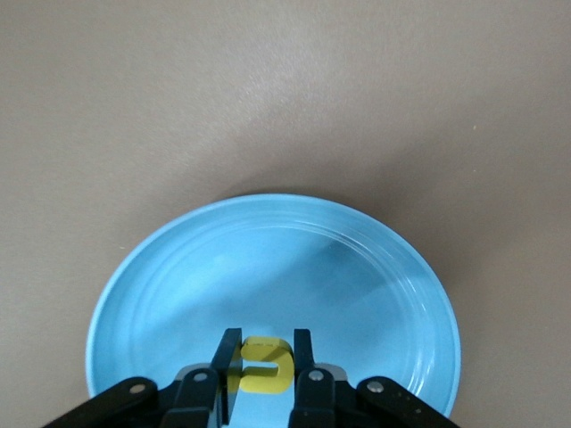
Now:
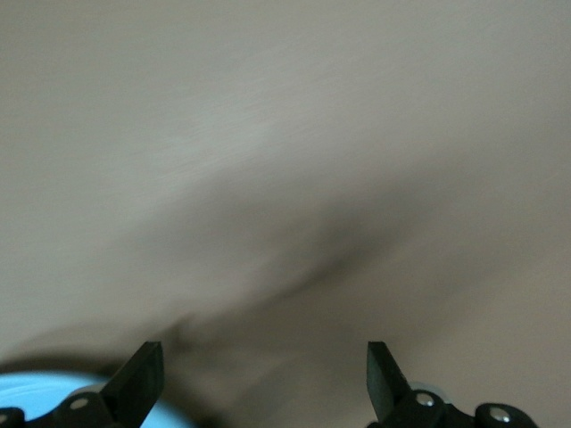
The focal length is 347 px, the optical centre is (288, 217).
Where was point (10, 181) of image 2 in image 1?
[230, 13]
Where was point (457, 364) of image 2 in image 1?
out of view
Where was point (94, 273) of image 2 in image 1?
[311, 107]
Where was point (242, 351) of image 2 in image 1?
[452, 183]
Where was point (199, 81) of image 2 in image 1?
out of view
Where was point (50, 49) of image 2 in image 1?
out of view
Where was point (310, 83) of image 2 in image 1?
out of view
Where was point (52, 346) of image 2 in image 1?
[272, 183]
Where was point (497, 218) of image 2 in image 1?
out of view
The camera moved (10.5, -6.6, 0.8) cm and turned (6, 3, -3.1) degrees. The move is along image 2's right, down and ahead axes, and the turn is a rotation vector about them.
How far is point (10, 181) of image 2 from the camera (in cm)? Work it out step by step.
In image 1: (230, 13)
Lens distortion: small
With the camera's turn undone = (230, 13) rotated by (-6, -3, 3.1) degrees = (225, 55)
Parallax in x = 225 − 10 = 215 px
Pixels from centre = 225 − 288 = -63 px
Depth = (focal length × move right − pixels from centre × move ahead) / parallax = (347 × 10.5 − (-63) × 0.8) / 215 = (3643.5 − (-50.4)) / 215 = 3693.9 / 215 = 17.2 cm
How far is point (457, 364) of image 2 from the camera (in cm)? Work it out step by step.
In image 1: out of view, so can't triangulate
Estimated depth ≈ 19.5 cm
